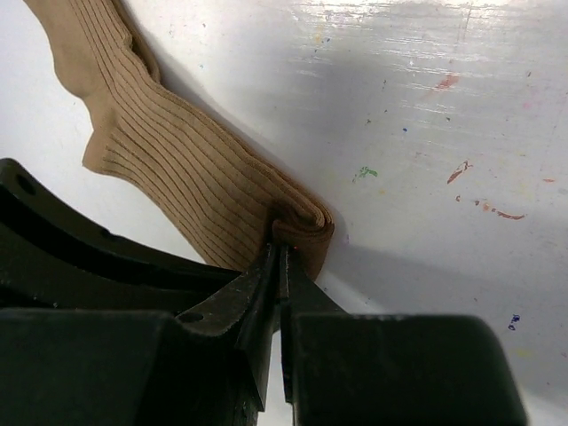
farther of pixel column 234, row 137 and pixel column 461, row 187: Pixel column 234, row 137
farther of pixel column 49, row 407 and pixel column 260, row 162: Pixel column 260, row 162
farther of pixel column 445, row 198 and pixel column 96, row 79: Pixel column 96, row 79
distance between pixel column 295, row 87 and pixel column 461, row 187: 0.070 m
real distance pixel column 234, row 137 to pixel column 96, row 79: 0.107 m
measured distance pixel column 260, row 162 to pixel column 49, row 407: 0.128 m
